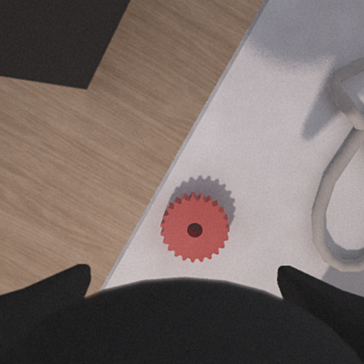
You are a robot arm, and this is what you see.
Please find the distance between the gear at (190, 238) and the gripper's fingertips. approximately 4.4 cm
